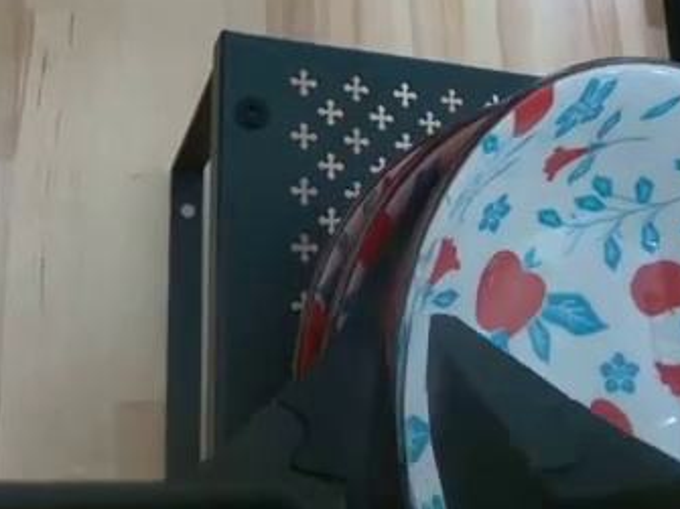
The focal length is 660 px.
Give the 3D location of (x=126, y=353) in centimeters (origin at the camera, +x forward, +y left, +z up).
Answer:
(29.1, 9.3, -4.3)

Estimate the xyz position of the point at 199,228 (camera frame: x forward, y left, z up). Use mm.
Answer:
(307, 65, 12)

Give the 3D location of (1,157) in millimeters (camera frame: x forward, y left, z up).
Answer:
(284, 147, 42)

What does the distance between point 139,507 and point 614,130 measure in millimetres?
122

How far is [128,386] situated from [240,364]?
13.8cm

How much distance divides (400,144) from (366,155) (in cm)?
1.2

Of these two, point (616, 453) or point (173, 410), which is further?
point (173, 410)

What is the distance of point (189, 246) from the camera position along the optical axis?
305 millimetres

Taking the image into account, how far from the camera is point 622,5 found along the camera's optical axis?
16.62 inches

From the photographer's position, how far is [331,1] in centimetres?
34.9

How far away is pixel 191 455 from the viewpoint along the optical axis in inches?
11.58

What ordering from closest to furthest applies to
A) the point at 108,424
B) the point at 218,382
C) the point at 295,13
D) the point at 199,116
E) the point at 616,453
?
the point at 616,453
the point at 218,382
the point at 199,116
the point at 108,424
the point at 295,13

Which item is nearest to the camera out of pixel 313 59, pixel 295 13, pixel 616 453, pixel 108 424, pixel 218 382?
pixel 616 453

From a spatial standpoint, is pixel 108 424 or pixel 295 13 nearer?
pixel 108 424

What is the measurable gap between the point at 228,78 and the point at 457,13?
237 millimetres

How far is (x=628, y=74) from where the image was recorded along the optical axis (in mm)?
122

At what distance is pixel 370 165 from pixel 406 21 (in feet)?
0.663

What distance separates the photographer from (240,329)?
173 millimetres

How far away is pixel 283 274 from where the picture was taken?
179 mm

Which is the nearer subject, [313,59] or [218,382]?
[218,382]

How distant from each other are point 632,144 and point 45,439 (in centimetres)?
25.1

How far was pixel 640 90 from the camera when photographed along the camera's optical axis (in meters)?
0.125

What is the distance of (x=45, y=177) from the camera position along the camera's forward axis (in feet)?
0.948
